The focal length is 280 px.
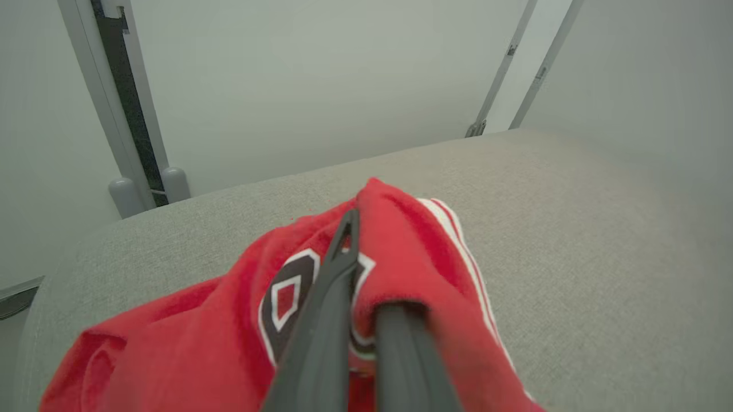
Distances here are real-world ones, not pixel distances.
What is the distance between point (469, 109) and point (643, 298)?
85.2 centimetres

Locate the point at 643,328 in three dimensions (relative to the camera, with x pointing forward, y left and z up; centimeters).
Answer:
(24.9, -26.4, -11.9)

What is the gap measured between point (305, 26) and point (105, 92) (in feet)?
1.09

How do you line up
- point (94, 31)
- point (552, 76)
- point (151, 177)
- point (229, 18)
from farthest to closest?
point (552, 76) > point (151, 177) > point (229, 18) > point (94, 31)

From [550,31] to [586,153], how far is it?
0.43m

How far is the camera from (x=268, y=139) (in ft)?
1.97

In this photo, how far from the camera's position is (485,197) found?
14.75 inches

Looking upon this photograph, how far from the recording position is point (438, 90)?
2.736 ft

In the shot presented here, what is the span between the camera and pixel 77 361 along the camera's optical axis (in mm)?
135

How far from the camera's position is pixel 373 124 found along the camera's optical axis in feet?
2.50

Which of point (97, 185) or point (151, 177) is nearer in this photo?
point (97, 185)

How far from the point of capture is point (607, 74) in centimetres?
71.2

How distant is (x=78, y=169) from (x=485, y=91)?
1114mm

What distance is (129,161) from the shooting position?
0.46 metres

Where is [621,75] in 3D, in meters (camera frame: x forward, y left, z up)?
(0.687, -0.664, 0.329)

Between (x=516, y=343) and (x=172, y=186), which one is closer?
(x=516, y=343)

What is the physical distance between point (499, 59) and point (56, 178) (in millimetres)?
1144

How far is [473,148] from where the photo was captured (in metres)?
0.53

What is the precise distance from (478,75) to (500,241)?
78.6 cm

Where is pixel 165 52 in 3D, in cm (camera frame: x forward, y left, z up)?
(40.1, 29.4, 22.2)

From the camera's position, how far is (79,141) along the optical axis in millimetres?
397

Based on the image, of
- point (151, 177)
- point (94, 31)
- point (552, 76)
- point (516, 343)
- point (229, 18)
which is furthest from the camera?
point (552, 76)

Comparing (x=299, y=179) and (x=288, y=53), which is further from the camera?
(x=288, y=53)
